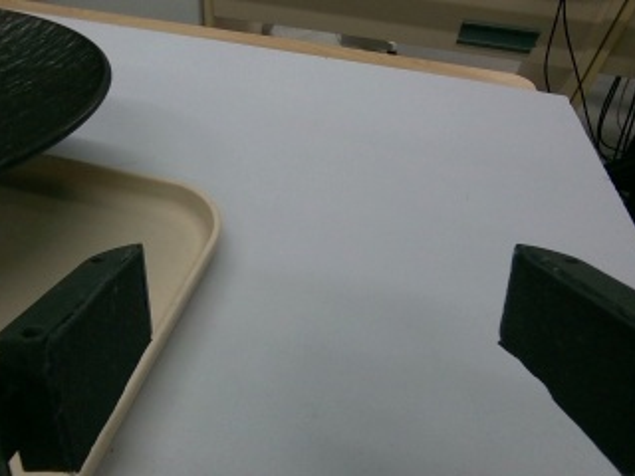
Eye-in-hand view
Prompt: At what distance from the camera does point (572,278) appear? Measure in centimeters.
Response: 8.4 cm.

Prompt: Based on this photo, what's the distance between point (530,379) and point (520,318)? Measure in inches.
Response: 3.4 in.

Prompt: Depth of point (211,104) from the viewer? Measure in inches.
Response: 11.7 in.

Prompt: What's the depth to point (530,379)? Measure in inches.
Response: 6.6 in.

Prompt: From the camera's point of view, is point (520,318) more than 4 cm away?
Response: Yes.

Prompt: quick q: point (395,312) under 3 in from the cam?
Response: No.

